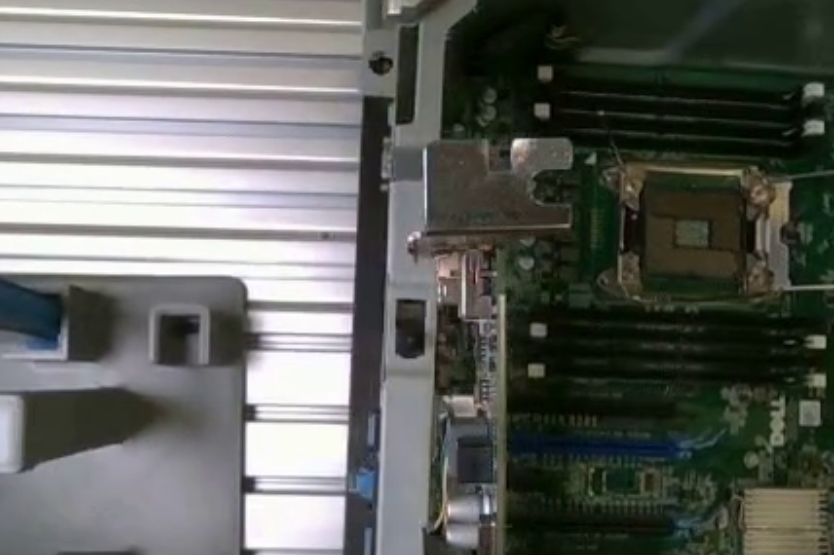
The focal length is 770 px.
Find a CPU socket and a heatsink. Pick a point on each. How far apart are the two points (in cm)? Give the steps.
CPU socket: pixel (690, 217), depth ≈ 41.6 cm
Heatsink: pixel (786, 542), depth ≈ 40.3 cm
Difference in the image plane ≈ 18.0 cm
Depth difference = 41.6 - 40.3 = 1.3 cm
Total distance = √(difference in the image plane² + depth difference²) = √(18.0² + 1.3²) = 18.0 cm
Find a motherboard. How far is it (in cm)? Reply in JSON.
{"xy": [721, 425], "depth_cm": 41.3}
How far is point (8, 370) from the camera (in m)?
0.41
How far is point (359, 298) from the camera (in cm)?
41.1
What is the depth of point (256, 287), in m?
0.43
